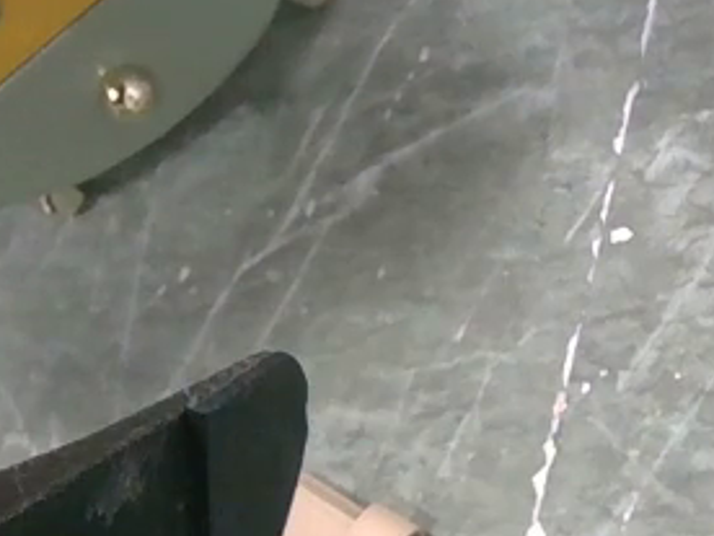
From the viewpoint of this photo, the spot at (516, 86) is 46.9 centimetres away.
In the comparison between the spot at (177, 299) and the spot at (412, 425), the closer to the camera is the spot at (412, 425).
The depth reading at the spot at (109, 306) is 55.3 centimetres.
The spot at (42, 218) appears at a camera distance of 59.1 centimetres.
